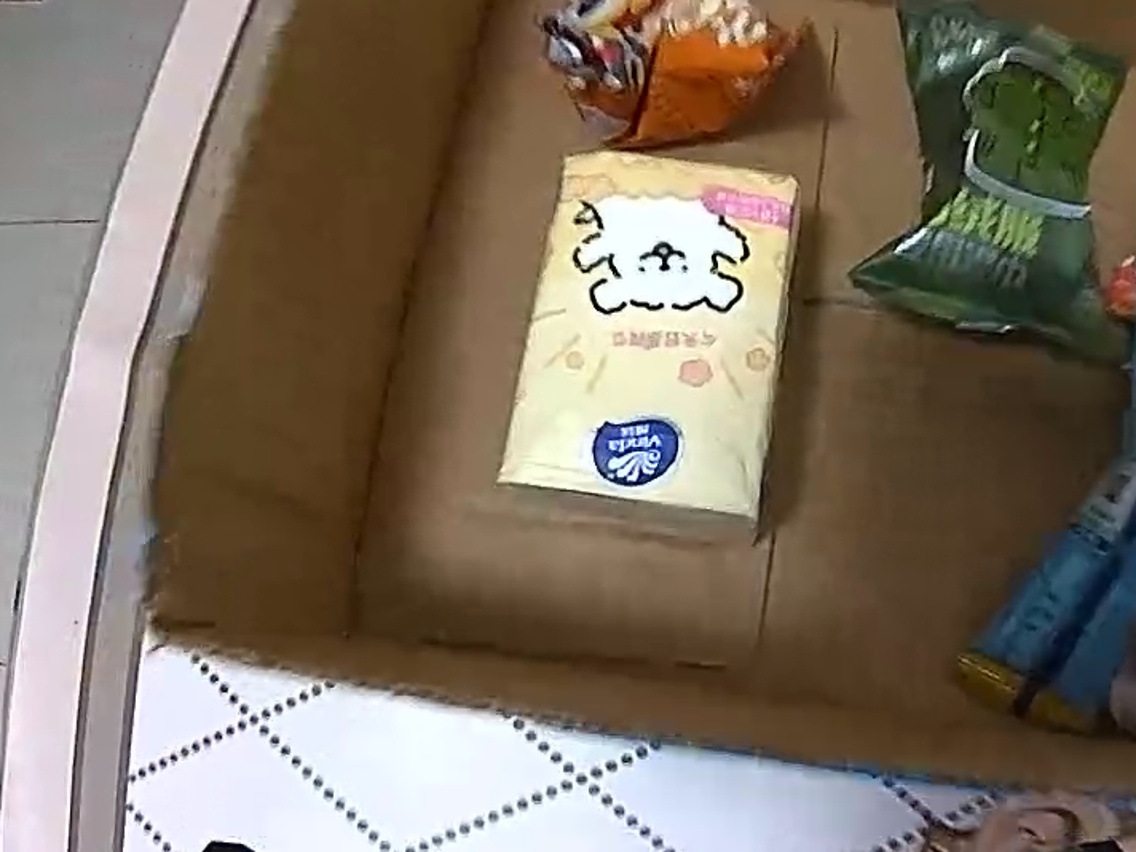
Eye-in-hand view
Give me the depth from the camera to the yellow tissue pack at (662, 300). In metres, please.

0.234 metres

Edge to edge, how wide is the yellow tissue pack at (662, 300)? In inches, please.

2.5 inches

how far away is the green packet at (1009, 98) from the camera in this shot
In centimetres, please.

24.3 centimetres

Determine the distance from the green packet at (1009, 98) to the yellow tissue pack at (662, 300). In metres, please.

0.120 metres

